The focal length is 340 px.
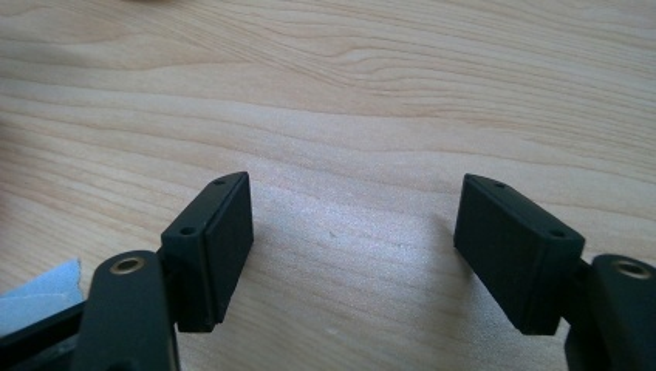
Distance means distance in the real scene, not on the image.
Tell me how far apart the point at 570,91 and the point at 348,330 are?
0.424 feet

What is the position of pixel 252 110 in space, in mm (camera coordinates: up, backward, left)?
(29, -130, 29)

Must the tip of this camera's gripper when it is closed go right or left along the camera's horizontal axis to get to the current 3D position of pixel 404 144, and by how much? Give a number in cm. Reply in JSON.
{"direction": "right", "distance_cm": 1.9}

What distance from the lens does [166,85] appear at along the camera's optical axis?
0.136 m

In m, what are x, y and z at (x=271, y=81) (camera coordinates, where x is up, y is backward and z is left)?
(0.043, -0.138, 0.023)

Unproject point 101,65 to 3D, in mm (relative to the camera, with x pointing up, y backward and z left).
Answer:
(51, -141, 96)

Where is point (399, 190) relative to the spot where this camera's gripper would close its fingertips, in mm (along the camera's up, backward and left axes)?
(5, -1, -16)

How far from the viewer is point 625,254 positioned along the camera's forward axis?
10.3cm

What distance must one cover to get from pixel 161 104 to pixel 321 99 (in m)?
0.063

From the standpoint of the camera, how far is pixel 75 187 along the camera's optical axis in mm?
113

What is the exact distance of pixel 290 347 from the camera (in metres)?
0.090

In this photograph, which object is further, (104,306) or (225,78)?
(225,78)

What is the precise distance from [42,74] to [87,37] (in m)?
0.026

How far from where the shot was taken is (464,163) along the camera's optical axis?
119 mm

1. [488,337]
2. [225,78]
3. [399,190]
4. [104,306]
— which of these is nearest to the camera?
[104,306]

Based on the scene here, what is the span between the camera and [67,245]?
0.103 metres

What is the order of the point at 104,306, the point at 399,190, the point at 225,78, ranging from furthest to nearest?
the point at 225,78 > the point at 399,190 > the point at 104,306

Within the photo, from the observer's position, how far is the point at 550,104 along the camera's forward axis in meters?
0.133

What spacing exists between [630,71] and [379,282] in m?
0.144

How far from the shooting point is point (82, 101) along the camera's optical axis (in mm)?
132

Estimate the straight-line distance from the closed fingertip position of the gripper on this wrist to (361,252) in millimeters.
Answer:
17

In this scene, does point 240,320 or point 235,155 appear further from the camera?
point 235,155

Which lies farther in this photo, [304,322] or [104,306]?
[304,322]

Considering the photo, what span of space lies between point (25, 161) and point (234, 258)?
0.097 meters

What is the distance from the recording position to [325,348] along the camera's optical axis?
0.090 meters

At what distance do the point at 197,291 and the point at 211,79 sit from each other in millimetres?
99

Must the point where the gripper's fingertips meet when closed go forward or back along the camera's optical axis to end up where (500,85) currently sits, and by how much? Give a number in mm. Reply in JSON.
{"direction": "forward", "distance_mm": 25}
